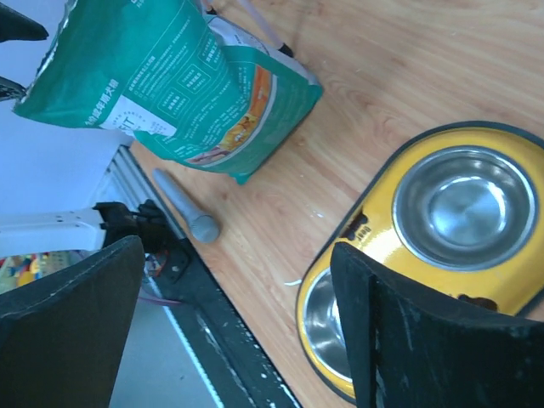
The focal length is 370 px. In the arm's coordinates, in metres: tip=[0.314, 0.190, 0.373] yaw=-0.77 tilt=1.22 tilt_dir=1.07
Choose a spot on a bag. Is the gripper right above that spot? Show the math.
Bag: pixel (155, 71)
Where the gripper would land: (430, 276)
Offset right in the picture: about -0.191 m
Offset up in the picture: about 0.210 m
Picture right, in the arm's axes = (cos(yaw), sin(yaw)) = (cos(-0.77), sin(-0.77)) = (0.718, -0.696)
Picture up, in the arm's axes = (-sin(yaw), cos(yaw)) = (0.696, 0.718)
Move = offset right * picture right + offset up * picture up = -0.191 * (0.718, -0.696) + 0.210 * (0.696, 0.718) = (0.009, 0.284) m
New position = tip + move = (0.314, 0.190) + (0.009, 0.284) = (0.323, 0.474) m
Length of the move = sqrt(0.009^2 + 0.284^2) = 0.284 m
Lined up (within 0.02 m)? 0.284 >= 0.02, so no
